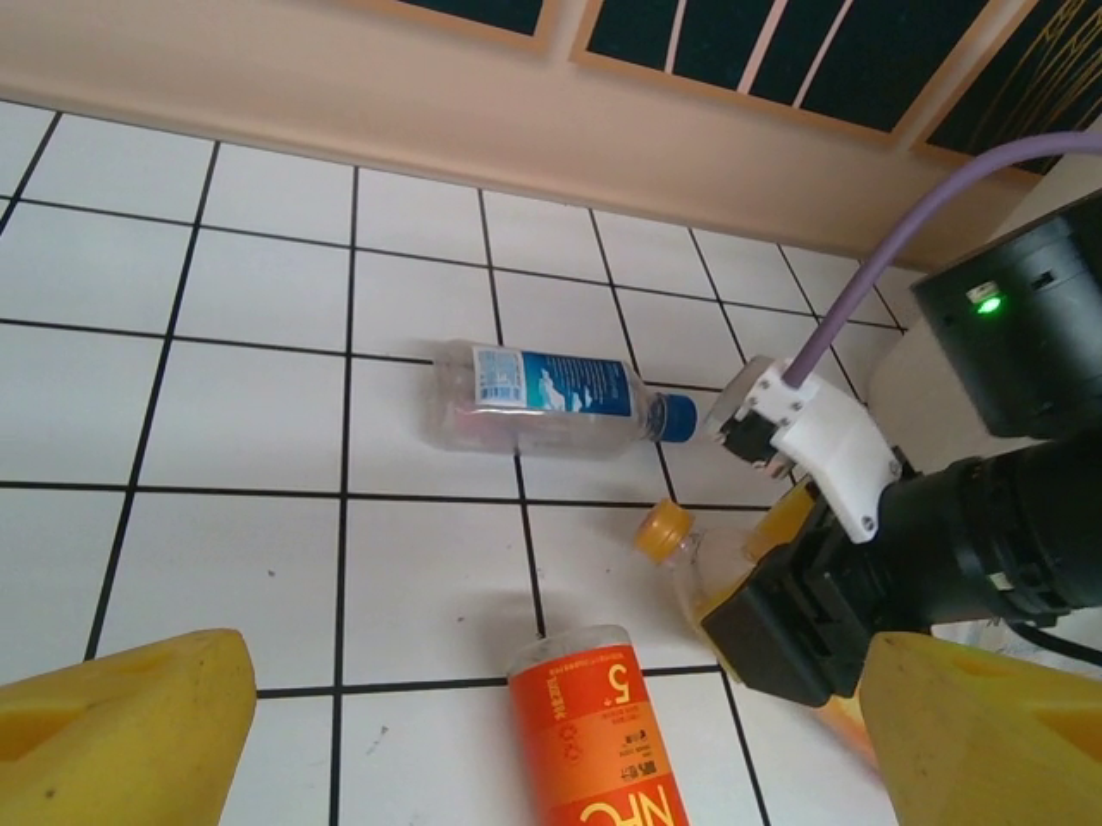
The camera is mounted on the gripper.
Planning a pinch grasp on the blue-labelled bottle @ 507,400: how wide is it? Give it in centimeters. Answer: 5.9 centimeters.
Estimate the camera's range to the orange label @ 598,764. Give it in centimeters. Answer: 26.0 centimeters.
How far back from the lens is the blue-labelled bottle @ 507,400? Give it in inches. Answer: 14.5 inches.
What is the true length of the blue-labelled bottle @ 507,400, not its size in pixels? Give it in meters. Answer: 0.159 meters.
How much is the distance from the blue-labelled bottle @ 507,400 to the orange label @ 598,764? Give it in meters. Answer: 0.184 meters.
